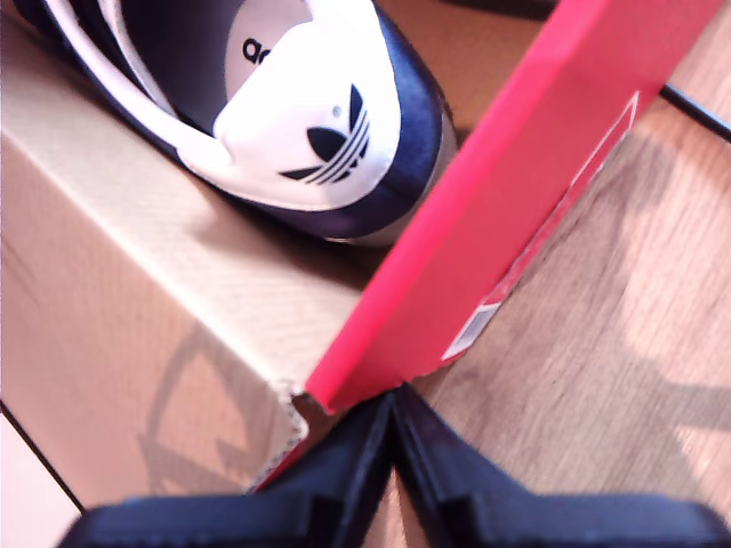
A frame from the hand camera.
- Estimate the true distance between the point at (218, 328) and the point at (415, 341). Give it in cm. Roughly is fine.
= 4
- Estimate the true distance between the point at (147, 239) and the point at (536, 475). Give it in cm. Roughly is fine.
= 15
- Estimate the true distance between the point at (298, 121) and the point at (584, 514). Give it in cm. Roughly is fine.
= 10
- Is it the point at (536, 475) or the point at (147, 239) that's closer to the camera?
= point at (147, 239)
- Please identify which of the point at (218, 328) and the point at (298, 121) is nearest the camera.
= point at (218, 328)
